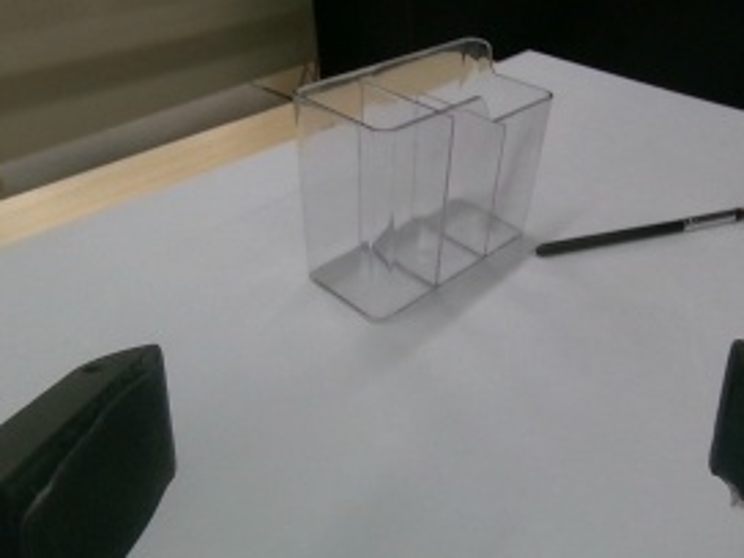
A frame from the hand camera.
- width of the organizer, in inches? Answer in JSON.
- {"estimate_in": 5.1}
- Range to the organizer, in inches? Answer in JSON.
- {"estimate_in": 9.5}
